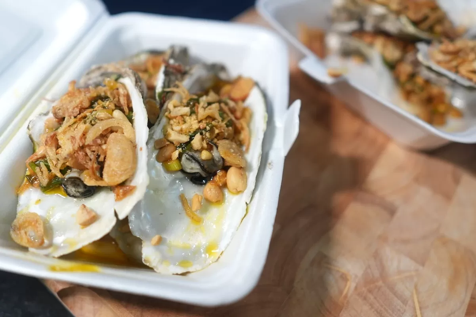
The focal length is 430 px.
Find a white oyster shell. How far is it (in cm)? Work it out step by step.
Pixel: (173, 215)
Edges: (150, 265), (265, 103)
Size in the image = √((265 - 150)² + (265 - 103)²) = 199 px
Real size ≈ 9.5 cm
Depth = focal length × real size / size in the image = 430 × 9.5 / 199 = 20.5 cm
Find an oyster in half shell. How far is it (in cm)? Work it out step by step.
Pixel: (174, 187)
Edges: (168, 272), (224, 70)
Size in the image = √((224 - 168)² + (272 - 70)²) = 210 px
Real size ≈ 10.2 cm
Depth = focal length × real size / size in the image = 430 × 10.2 / 210 = 20.9 cm
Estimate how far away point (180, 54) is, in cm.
25.9
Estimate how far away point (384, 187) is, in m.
0.28
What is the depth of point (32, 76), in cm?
23.4
